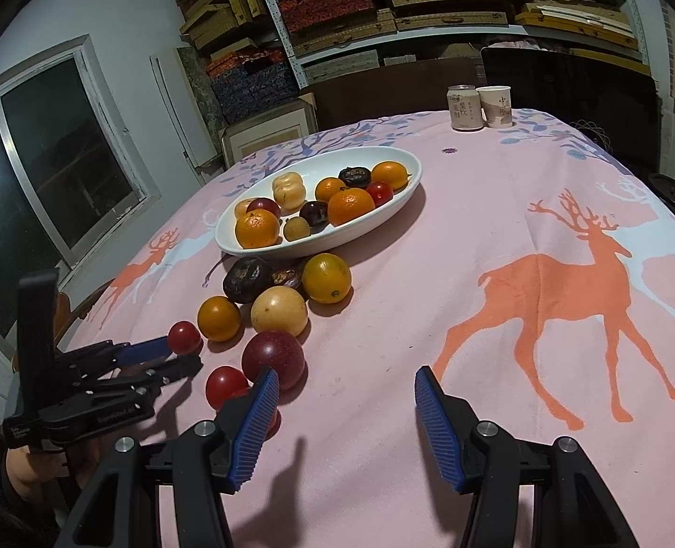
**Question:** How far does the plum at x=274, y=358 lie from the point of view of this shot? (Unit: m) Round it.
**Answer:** 0.16 m

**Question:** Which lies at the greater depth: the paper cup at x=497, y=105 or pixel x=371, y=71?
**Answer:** pixel x=371, y=71

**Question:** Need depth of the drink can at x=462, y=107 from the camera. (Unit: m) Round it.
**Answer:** 0.45 m

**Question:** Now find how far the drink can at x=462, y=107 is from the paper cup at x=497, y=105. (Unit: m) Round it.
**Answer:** 0.07 m

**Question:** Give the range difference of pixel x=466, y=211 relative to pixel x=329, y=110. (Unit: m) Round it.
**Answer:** -1.08 m

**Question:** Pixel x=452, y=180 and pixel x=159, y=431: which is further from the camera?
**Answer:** pixel x=452, y=180

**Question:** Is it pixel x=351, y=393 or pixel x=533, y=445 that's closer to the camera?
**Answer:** pixel x=533, y=445

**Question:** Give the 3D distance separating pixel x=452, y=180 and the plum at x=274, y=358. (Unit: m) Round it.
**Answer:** 0.29 m

